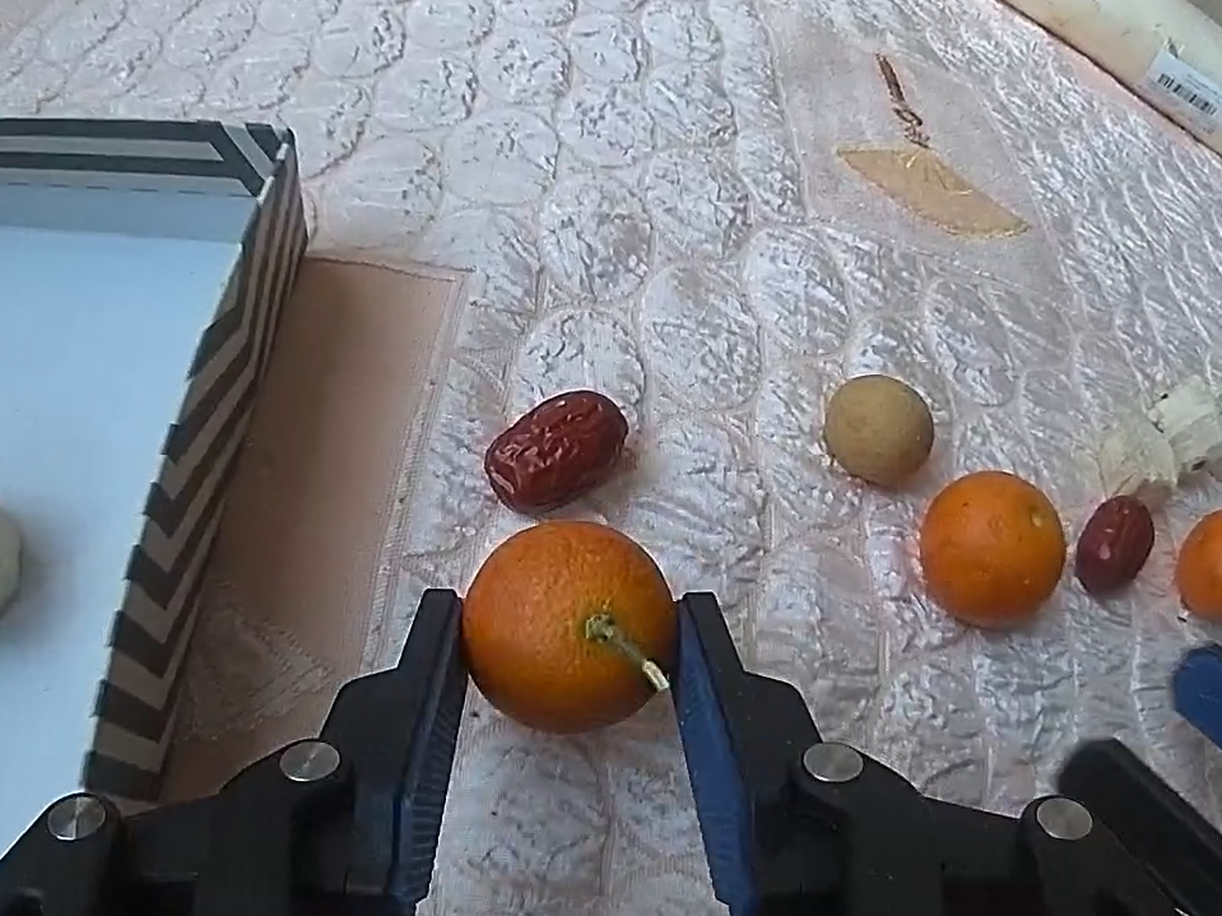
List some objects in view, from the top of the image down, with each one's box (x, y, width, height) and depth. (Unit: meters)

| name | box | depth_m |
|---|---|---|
| red date | [484, 390, 144, 125] | 0.148 |
| white garlic | [1097, 419, 82, 88] | 0.175 |
| red date | [1075, 497, 81, 98] | 0.158 |

